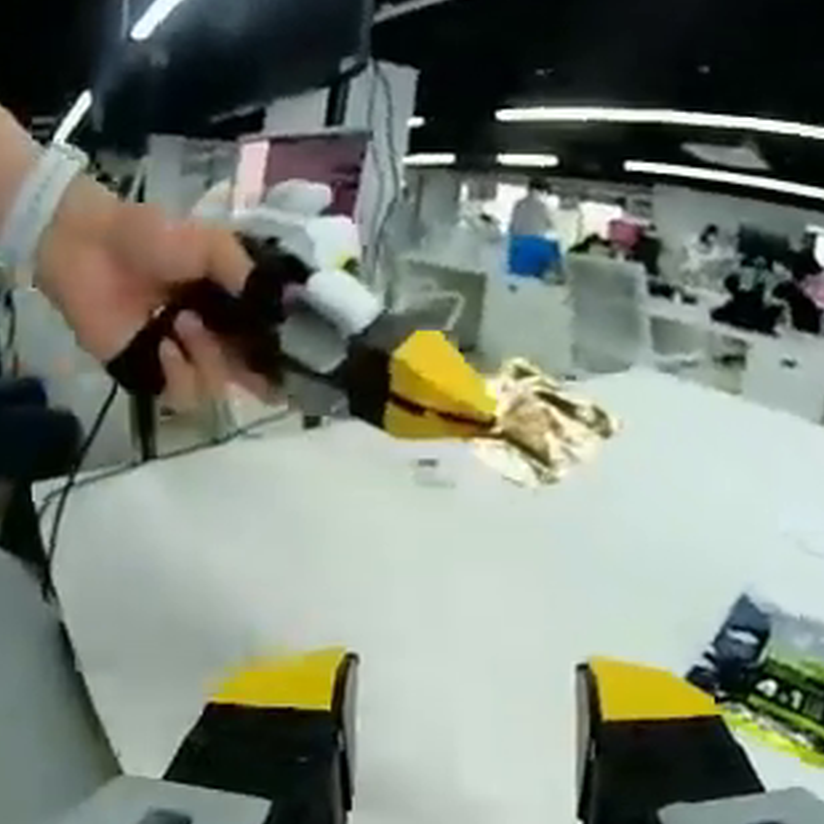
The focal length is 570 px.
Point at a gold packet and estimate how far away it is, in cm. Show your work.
Pixel: (550, 428)
Endpoints: (509, 475), (563, 387)
Apparent span = √((563 - 509)² + (475 - 387)²) = 103 px
Real span ≈ 4.4 cm
Depth = focal length · real span / apparent span = 570 · 4.4 / 103 = 24.3 cm
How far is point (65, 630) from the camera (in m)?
0.272
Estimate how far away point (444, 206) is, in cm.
522.2
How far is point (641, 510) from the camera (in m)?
0.538
